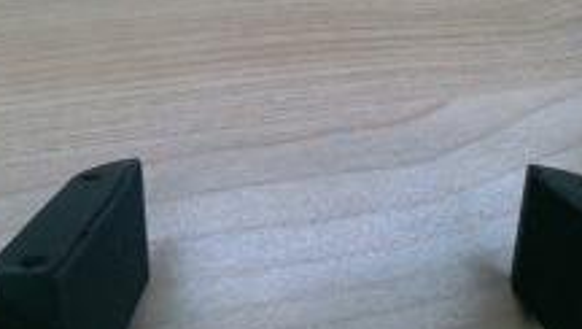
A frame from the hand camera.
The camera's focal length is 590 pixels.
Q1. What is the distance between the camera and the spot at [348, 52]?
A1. Roughly 135 mm.

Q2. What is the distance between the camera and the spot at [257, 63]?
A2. Roughly 132 mm.

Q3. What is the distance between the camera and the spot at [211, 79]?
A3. Roughly 130 mm.

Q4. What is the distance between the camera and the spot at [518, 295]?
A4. Roughly 107 mm.

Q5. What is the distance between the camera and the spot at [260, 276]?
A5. Roughly 108 mm.

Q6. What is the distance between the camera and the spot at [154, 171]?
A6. Roughly 119 mm.

